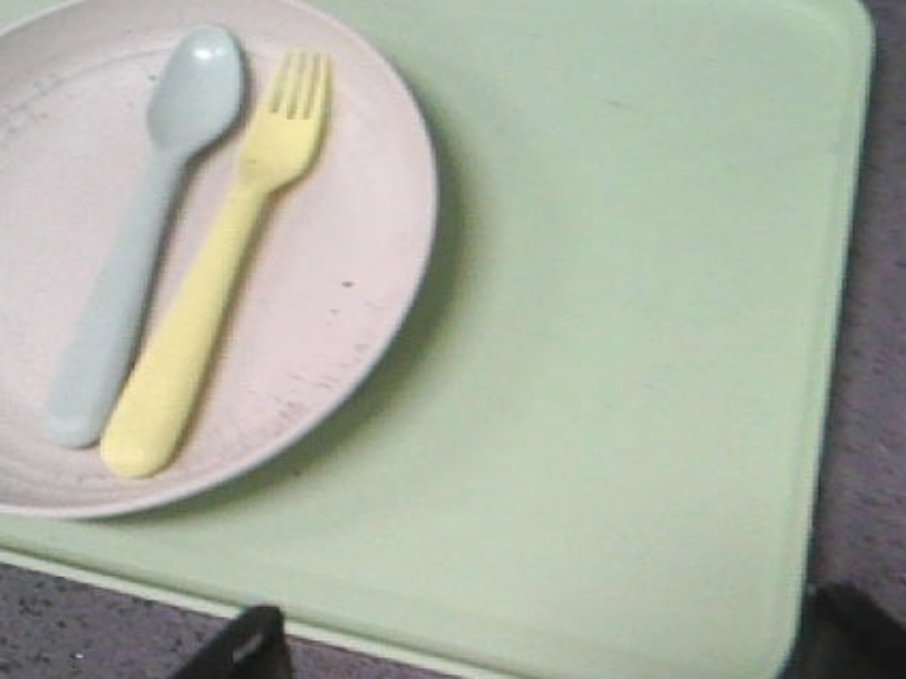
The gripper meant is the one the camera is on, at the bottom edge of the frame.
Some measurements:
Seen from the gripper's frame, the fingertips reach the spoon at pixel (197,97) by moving 0.12 metres to the left, 0.04 metres up and 0.28 metres forward.
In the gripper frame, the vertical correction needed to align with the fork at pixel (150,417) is 0.05 metres down.
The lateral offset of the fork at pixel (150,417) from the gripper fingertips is 0.12 metres to the left.
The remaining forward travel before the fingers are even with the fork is 0.20 metres.
